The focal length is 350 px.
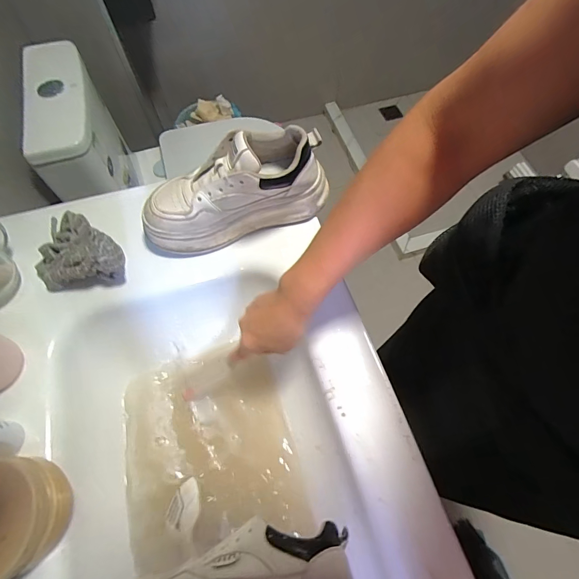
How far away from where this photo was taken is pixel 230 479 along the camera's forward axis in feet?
1.538

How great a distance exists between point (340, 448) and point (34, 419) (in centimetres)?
37.9

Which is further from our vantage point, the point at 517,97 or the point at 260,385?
the point at 260,385

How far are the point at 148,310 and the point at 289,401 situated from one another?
0.772 feet

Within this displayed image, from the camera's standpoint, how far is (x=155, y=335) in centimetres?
51.8

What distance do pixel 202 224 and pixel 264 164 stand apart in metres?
0.127

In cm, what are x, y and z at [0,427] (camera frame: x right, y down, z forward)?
(-29.9, 14.3, 36.7)

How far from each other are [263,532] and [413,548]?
0.154 metres

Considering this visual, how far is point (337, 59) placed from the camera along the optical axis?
1.427 metres

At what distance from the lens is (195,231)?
46.3 centimetres

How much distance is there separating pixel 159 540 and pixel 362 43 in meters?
1.703

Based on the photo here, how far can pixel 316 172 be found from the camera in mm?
474

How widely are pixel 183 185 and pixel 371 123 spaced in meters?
1.415

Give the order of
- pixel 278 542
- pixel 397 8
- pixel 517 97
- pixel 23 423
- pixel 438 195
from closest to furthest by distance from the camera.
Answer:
pixel 517 97 → pixel 438 195 → pixel 278 542 → pixel 23 423 → pixel 397 8

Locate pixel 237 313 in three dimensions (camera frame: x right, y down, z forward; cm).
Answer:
(-7.9, 3.6, 53.4)

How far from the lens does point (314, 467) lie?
0.455m

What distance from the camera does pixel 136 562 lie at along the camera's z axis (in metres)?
0.424

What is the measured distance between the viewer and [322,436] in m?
0.463

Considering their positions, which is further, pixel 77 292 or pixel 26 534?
pixel 77 292

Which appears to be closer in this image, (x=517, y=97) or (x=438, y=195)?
(x=517, y=97)

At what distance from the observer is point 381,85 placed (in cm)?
170.4

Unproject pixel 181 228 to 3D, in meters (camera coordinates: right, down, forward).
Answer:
(-0.138, -0.078, 0.454)

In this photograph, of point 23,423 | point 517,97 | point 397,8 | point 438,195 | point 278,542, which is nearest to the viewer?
point 517,97
